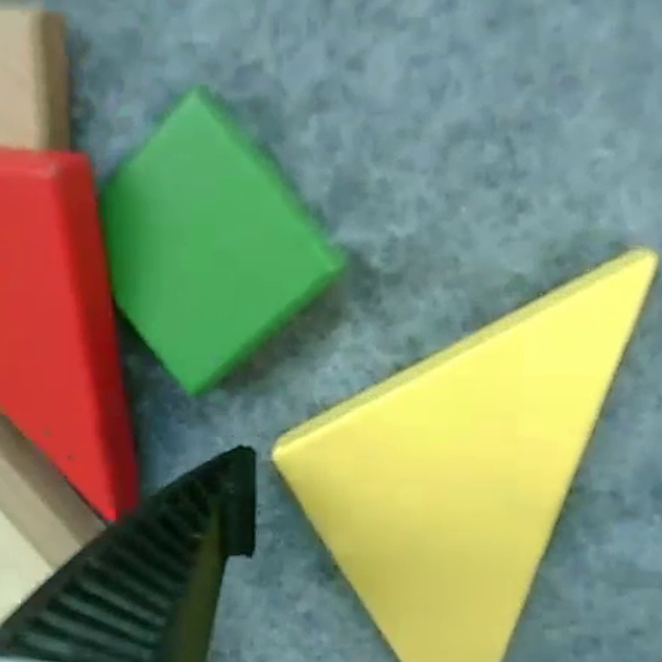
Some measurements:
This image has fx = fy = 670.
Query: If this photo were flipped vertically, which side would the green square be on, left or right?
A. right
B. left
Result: B. left
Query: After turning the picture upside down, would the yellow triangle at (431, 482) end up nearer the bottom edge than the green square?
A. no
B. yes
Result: A. no
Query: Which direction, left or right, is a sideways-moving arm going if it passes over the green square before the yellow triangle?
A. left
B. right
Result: B. right
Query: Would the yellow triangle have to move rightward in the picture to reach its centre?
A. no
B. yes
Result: A. no
